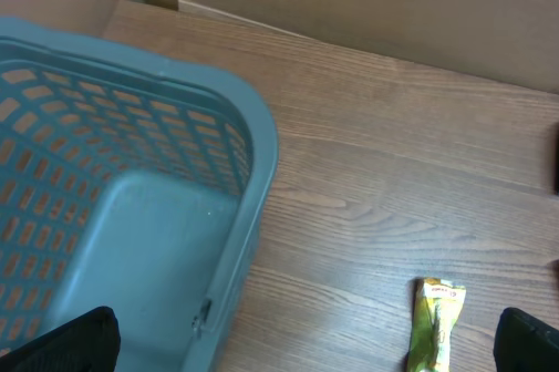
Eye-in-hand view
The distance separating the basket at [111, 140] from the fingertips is 41.0 centimetres.
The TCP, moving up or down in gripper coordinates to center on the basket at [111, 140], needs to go 5.0 centimetres down.
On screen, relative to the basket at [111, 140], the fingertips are lower.
